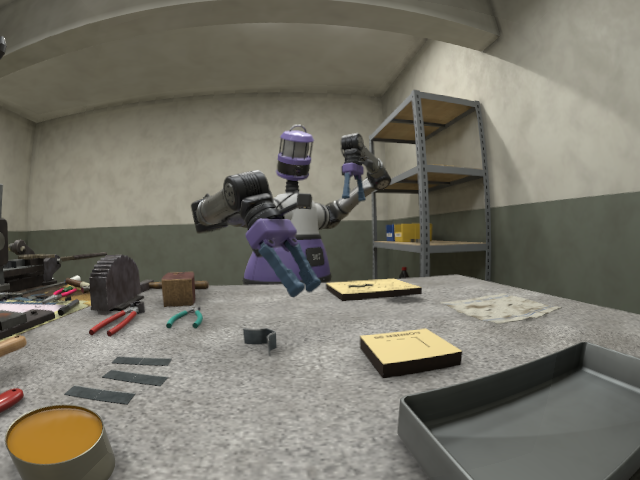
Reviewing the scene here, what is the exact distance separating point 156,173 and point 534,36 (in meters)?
3.470

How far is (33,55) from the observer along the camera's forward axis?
3.425 ft

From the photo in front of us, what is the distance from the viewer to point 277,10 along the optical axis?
1221mm

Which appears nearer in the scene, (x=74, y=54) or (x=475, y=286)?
(x=475, y=286)

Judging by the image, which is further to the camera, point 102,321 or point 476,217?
point 476,217

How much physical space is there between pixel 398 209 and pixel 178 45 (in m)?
2.550

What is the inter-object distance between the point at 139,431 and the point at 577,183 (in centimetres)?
149.2

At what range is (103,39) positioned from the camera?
116.5 centimetres

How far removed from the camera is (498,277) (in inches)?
60.87

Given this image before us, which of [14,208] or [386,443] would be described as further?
[14,208]

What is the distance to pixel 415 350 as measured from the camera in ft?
1.130

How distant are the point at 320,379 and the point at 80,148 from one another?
13.338 ft

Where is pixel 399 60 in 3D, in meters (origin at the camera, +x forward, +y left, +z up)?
(2.500, -0.731, 1.650)

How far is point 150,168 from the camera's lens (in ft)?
9.971

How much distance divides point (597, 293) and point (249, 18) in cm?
198.0

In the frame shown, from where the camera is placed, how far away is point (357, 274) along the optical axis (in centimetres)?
335.4

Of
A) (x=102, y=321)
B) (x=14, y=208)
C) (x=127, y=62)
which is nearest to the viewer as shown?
(x=102, y=321)

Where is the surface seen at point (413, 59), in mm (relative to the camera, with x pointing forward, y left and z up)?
(2418, -841, 1623)

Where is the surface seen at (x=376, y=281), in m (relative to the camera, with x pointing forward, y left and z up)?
(0.882, -0.161, -0.119)

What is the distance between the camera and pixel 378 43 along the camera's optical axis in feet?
7.338

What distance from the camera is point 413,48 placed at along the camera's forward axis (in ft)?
7.455

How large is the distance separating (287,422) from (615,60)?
1.450m

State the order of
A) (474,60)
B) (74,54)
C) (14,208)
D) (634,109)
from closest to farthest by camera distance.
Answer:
(634,109), (474,60), (74,54), (14,208)
